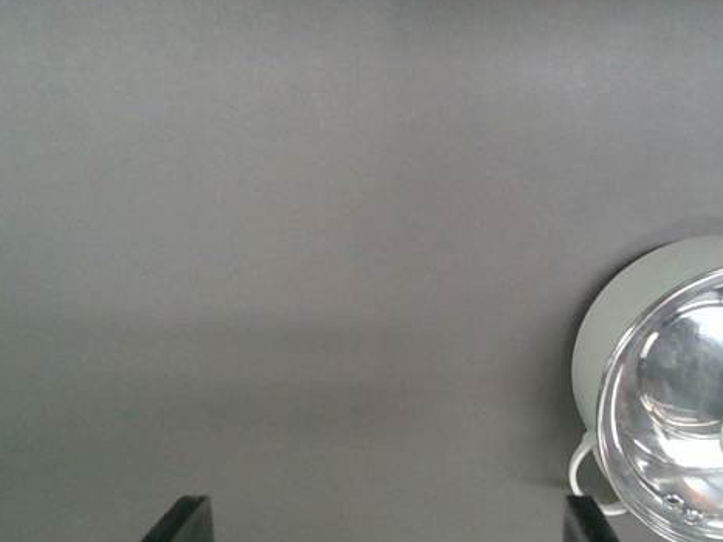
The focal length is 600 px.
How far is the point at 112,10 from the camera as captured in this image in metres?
0.597

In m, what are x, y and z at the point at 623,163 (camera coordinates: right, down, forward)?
(0.242, -0.100, 0.539)

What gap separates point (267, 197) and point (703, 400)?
18.13 inches

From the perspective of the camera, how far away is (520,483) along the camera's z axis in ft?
2.016

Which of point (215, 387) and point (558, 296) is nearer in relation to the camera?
point (558, 296)

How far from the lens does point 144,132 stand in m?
0.613

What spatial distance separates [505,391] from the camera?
23.57 inches

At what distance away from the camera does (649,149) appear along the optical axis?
20.95 inches

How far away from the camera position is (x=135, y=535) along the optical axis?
27.93 inches

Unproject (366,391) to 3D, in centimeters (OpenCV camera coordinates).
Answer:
(0.6, 12.6, 62.5)

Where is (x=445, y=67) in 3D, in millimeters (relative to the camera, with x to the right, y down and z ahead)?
(77, -185, 552)

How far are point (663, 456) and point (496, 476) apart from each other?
173 millimetres

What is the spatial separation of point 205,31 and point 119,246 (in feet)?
0.757

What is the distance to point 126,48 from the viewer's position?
1.973 feet

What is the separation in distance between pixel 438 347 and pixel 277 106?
282 millimetres

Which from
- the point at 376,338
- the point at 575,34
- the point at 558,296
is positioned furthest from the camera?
the point at 376,338

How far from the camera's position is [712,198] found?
0.530 meters

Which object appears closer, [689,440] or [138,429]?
[689,440]

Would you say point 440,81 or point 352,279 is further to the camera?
point 352,279

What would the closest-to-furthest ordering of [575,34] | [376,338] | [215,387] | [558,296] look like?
1. [575,34]
2. [558,296]
3. [376,338]
4. [215,387]

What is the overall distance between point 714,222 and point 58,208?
64.9 cm

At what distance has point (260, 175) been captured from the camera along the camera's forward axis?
0.601 meters

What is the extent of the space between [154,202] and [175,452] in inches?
10.92
